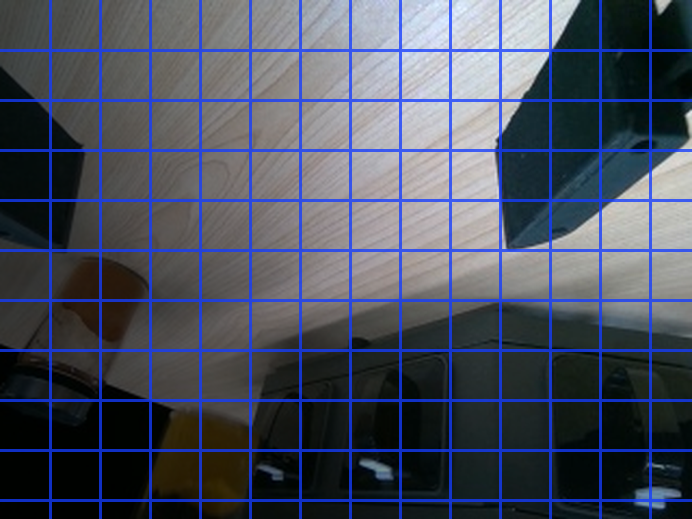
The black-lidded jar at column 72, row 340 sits 31.7 centimetres from the camera.
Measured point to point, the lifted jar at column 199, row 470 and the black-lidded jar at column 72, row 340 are 13.4 centimetres apart.
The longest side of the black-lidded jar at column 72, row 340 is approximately 11.3 centimetres.
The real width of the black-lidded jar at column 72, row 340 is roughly 5.4 centimetres.
